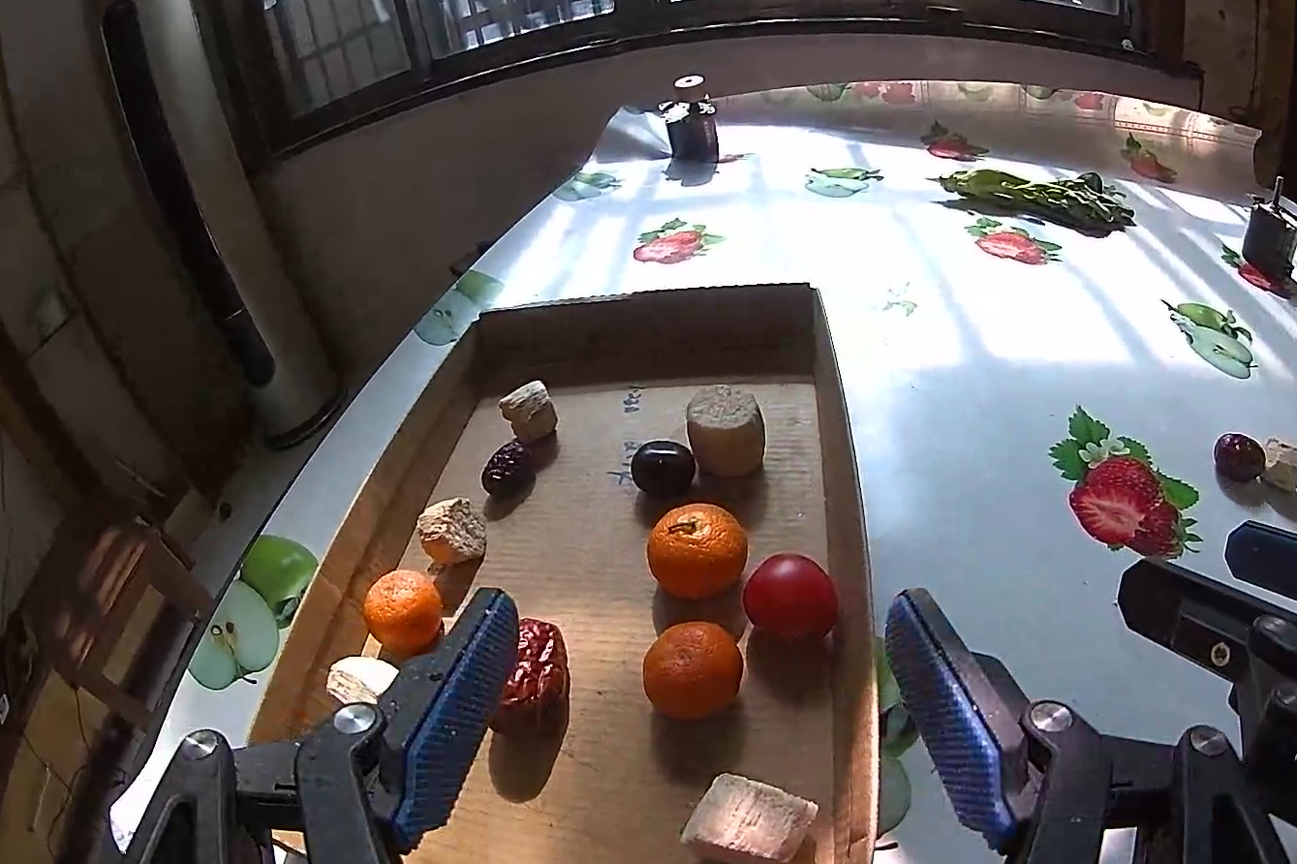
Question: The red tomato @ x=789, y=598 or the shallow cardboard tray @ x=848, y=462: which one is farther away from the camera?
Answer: The farther one is the shallow cardboard tray.

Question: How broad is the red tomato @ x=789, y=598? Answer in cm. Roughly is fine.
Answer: I'd say 3 cm.

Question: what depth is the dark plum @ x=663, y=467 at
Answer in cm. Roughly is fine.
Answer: About 25 cm.

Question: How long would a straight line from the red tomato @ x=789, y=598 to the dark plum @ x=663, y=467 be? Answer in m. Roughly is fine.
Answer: Somewhere around 0.08 m.

